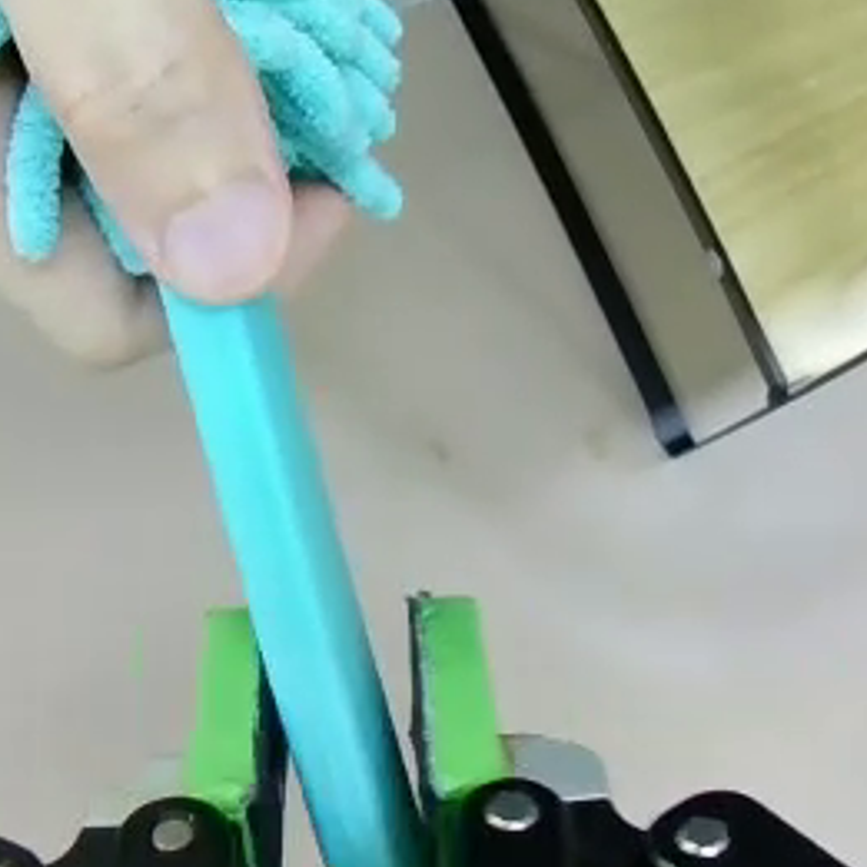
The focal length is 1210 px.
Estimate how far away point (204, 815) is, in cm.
10.5
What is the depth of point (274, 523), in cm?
12.7
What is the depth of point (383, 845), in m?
0.124
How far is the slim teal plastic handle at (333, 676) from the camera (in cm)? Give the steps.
Actual size ≈ 1.1 cm
Edges: (273, 694), (372, 666)
Size in pixels = √((372 - 273)² + (694 - 666)²) = 103 px
Distance = focal length × actual size / size in pixels = 1210 × 1.1 / 103 = 12.9 cm
